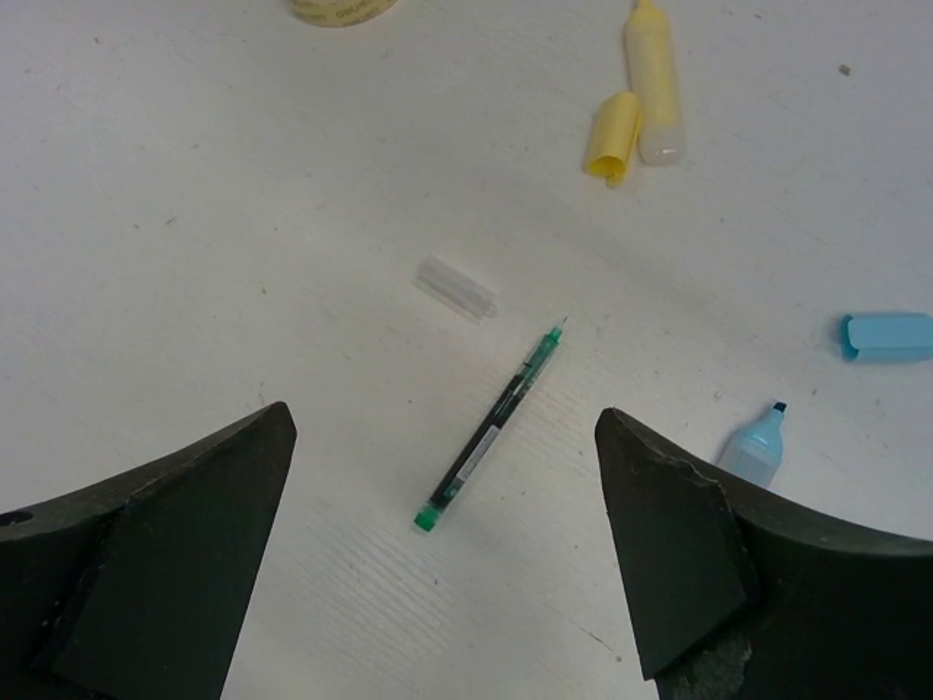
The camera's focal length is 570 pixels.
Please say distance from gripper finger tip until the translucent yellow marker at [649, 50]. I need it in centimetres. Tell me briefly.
roughly 25.8 cm
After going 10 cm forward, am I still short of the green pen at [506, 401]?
No
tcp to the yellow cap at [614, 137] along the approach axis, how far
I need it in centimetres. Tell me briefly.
The yellow cap at [614, 137]: 18.5 cm.
